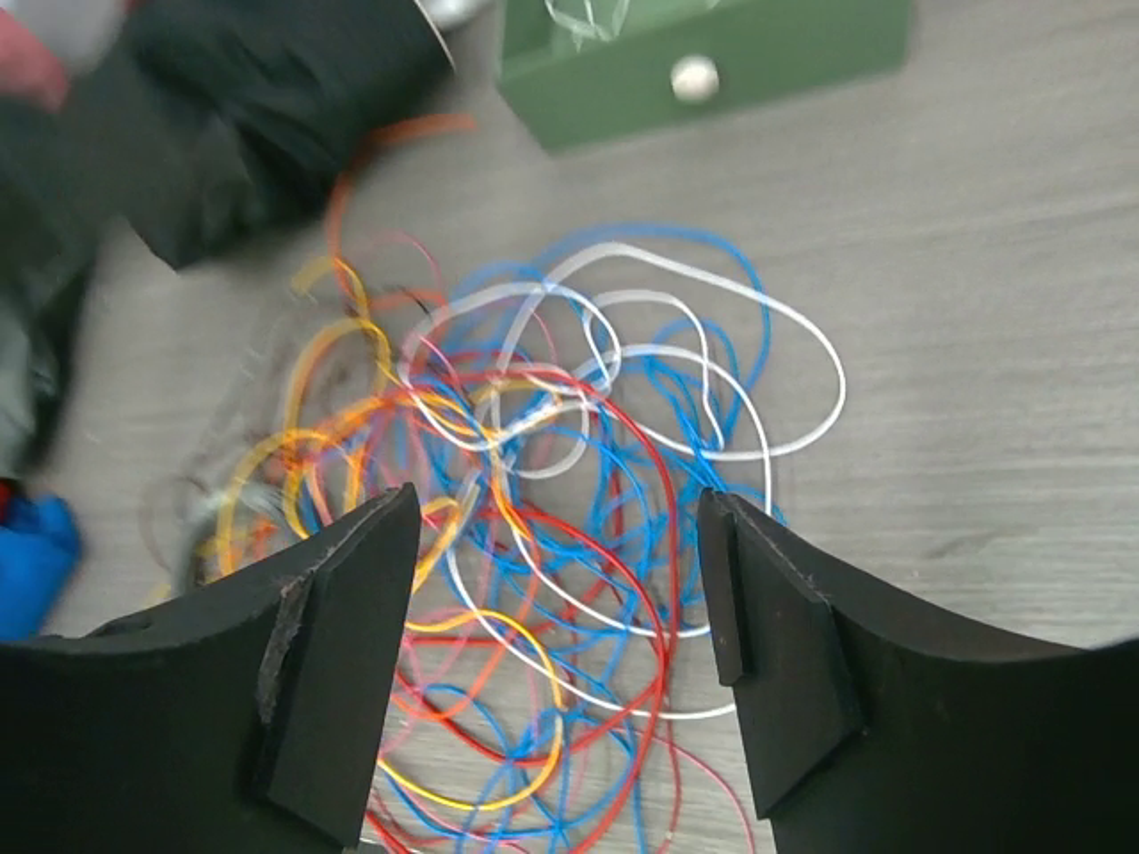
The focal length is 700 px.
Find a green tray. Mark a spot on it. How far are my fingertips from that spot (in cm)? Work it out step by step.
Where the fingertips would meet: pixel (559, 510), depth ≈ 14.9 cm
Green tray: pixel (575, 93), depth ≈ 33.6 cm
Ahead = object depth - fingertip depth = 33.6 - 14.9 = 18.7 cm
Right of the fingertips ≈ 0.5 cm
Down from the fingertips ≈ -18.0 cm
Distance = √(ahead² + right² + down²) = √(18.7² + 0.5² + (-18.0)²) = 26.0 cm
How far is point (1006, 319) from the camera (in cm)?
28.0
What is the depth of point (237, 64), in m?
0.410
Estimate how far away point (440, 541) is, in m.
0.347
